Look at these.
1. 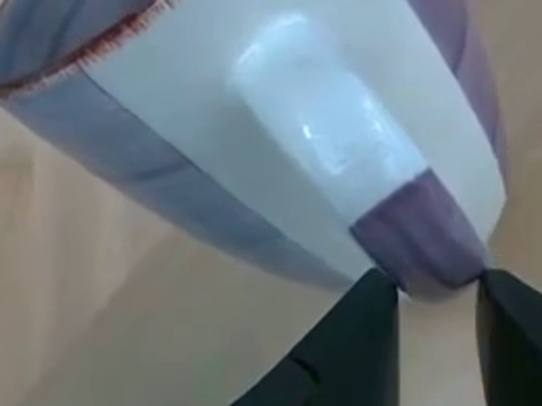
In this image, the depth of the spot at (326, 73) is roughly 4 in.
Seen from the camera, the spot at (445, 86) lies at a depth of 5 in.
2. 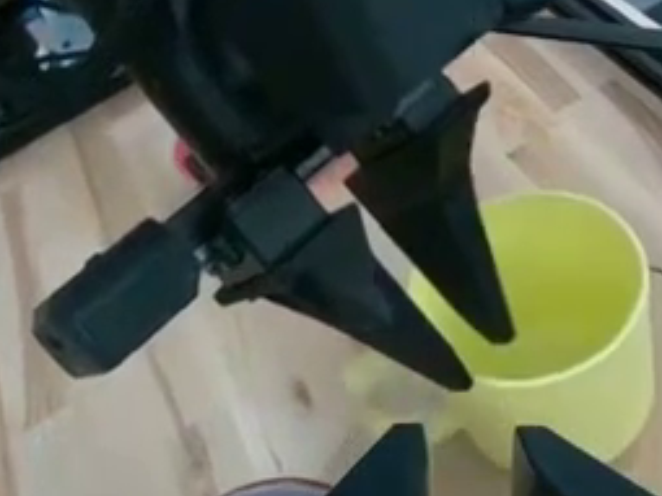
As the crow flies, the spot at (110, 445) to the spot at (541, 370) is 10 in.
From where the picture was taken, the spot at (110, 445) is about 19 in away.
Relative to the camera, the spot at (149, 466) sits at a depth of 19 in.
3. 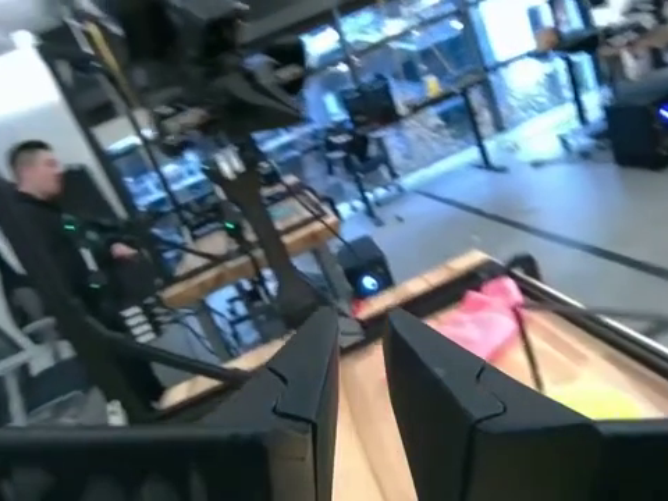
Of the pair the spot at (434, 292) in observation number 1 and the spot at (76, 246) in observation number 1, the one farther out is the spot at (76, 246) in observation number 1.
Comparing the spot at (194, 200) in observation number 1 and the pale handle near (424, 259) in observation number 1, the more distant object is the spot at (194, 200) in observation number 1.
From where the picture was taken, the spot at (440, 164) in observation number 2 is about 10 in away.
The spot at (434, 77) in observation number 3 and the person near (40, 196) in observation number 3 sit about 152 in from each other.
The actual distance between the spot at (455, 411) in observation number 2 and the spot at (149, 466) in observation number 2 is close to 8 in.
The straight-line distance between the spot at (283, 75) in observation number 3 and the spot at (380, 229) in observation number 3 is 159 in.
